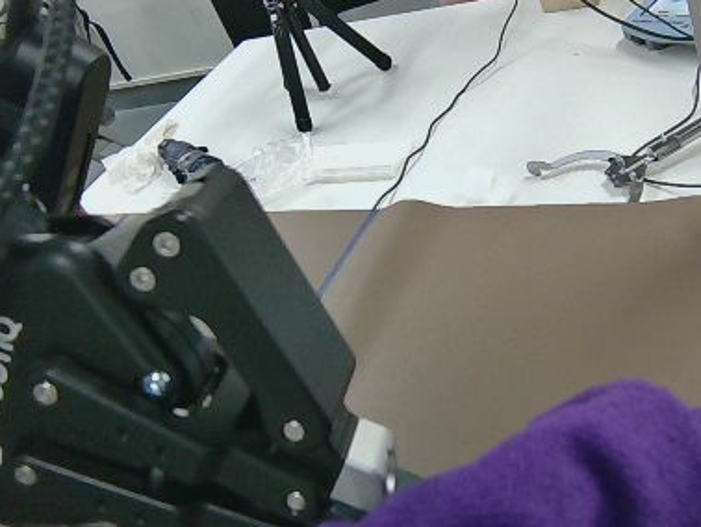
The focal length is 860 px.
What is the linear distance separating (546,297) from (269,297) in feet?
1.715

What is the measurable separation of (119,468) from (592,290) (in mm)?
526

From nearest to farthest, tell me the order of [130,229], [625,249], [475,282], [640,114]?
1. [130,229]
2. [625,249]
3. [475,282]
4. [640,114]

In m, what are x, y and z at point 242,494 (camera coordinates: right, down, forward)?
(-0.025, 0.053, 0.204)

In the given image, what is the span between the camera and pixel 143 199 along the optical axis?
4.596ft

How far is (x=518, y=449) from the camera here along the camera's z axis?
199 millimetres

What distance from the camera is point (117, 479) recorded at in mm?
206

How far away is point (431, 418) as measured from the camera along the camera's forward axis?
644mm

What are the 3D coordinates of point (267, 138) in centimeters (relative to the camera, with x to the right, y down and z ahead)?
(-13.1, -20.2, 138.9)

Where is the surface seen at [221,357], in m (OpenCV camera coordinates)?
(-0.029, 0.021, 0.199)

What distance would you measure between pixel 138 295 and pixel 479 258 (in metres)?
0.590

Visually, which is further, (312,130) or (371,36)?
(371,36)

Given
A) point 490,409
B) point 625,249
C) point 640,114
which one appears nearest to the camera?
point 490,409

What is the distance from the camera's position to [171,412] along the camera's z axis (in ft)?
0.653

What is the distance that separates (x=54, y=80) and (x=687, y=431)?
0.556ft

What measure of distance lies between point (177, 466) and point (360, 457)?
0.041 m

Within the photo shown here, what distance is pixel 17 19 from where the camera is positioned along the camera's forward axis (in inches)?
8.77

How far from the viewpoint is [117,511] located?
20.7cm

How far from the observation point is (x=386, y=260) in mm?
822

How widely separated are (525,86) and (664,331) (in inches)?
25.30

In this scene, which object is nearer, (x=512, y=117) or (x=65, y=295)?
(x=65, y=295)

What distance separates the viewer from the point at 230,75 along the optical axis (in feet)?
5.536

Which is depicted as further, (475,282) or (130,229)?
(475,282)
